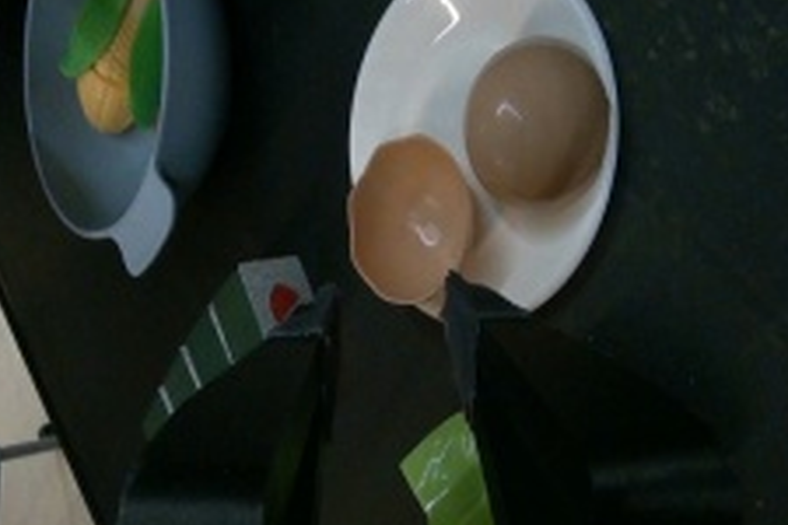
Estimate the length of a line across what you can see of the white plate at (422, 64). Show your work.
True size ≈ 10.3 cm
Opposite edges: (369, 50), (611, 171)
Apparent size = sqrt((611 - 369)^2 + (171 - 50)^2) = 271 px
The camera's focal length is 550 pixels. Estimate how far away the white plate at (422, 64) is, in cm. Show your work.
Distance = focal length * true size / apparent size = 550 * 10.3 / 271 = 20.9 cm
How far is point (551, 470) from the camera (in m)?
0.084
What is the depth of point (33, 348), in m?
0.459
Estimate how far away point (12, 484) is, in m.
1.840
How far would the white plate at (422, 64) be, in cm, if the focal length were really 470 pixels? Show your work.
Distance = focal length * true size / apparent size = 470 * 10.3 / 271 = 17.9 cm
